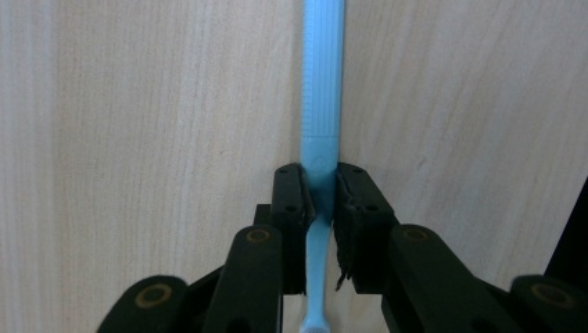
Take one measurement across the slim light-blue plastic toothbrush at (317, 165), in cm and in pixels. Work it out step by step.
True size: about 1.0 cm
Edge pixels: (301, 165), (336, 167)
Apparent size = sqrt((336 - 301)^2 + (167 - 165)^2) = 35 px
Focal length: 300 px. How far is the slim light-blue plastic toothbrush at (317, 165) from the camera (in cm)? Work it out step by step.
Depth = focal length * true size / apparent size = 300 * 1.0 / 35 = 8.6 cm
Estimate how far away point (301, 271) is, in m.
0.074
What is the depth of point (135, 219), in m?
0.118
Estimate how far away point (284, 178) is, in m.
0.086
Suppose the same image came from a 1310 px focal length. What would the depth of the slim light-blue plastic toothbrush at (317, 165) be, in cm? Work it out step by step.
Depth = focal length * true size / apparent size = 1310 * 1.0 / 35 = 37.4 cm
